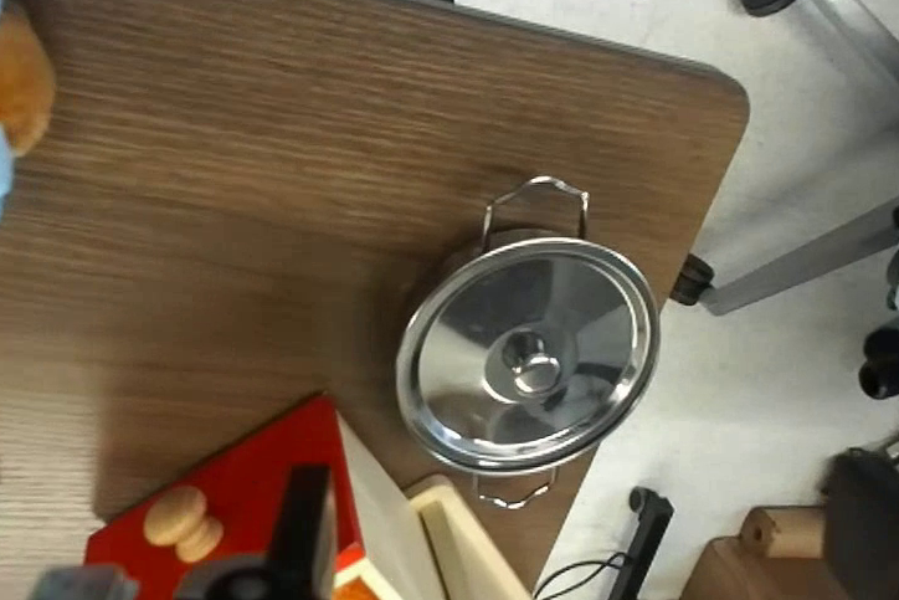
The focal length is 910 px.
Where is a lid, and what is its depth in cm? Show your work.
Position in the image: (527, 355)
Opposite edges: (405, 419), (648, 292)
Size in the image = sqrt((648 - 405)^2 + (419 - 292)^2) = 274 px
Real size: about 10.5 cm
Distance = focal length * real size / size in the image = 910 * 10.5 / 274 = 34.9 cm
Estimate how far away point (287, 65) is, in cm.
29.4
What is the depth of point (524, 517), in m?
0.43
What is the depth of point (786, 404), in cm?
134.7
